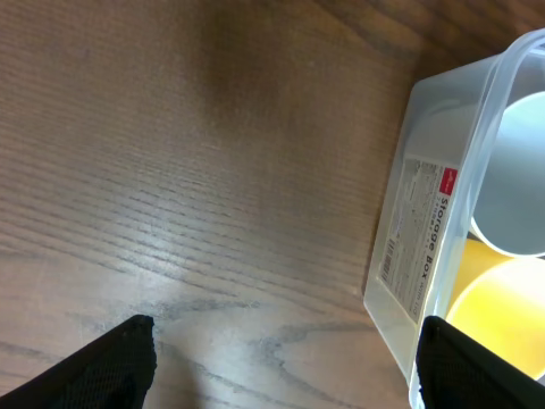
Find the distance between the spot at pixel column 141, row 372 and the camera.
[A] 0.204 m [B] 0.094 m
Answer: [B]
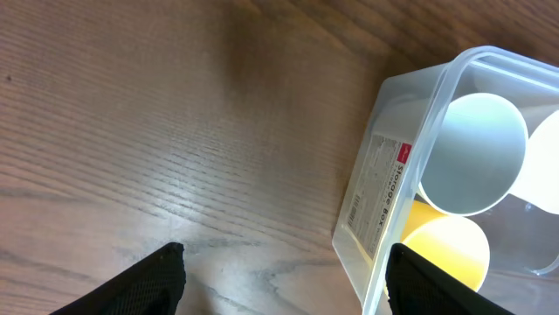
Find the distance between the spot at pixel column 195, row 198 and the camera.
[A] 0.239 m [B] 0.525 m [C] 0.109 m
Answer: [A]
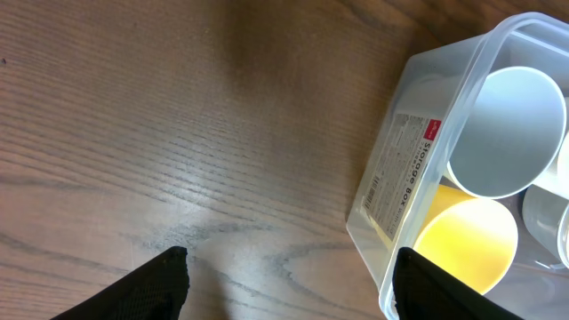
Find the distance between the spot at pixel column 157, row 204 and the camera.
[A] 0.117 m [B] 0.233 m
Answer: [B]
